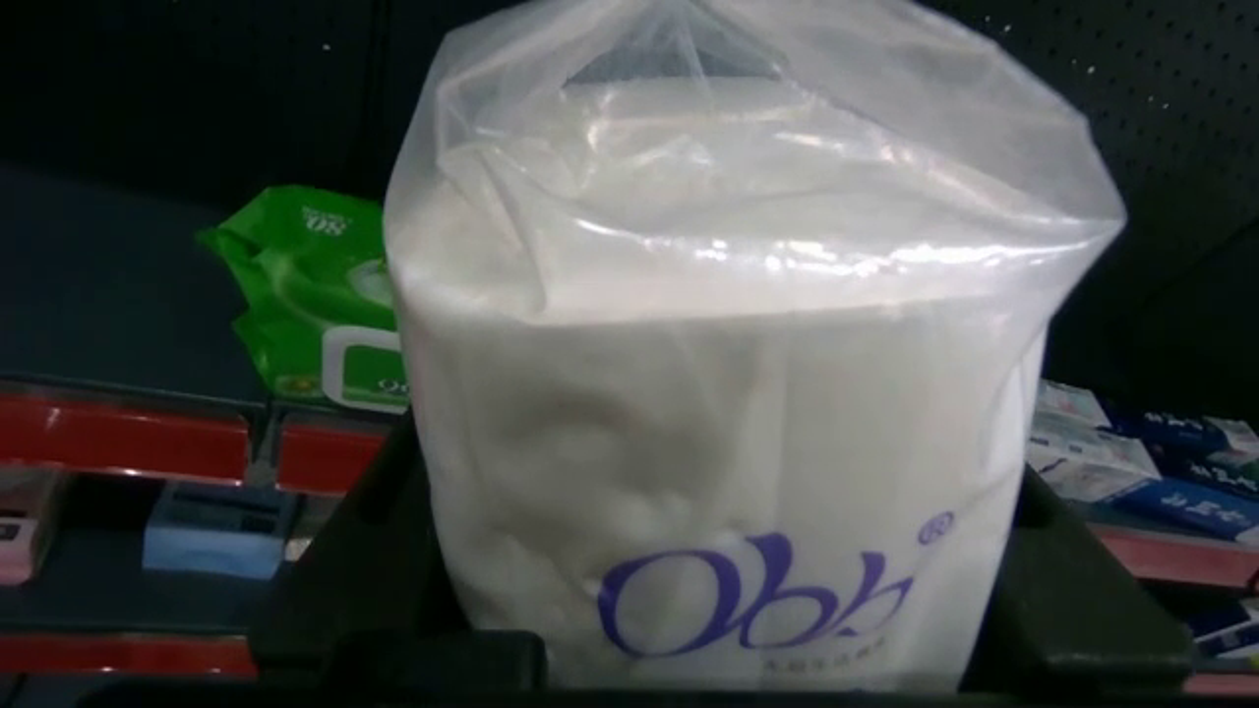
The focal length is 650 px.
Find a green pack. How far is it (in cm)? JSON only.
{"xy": [315, 295], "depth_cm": 27.4}
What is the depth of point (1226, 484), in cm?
55.5
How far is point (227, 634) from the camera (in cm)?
63.1
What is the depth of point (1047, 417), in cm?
50.7
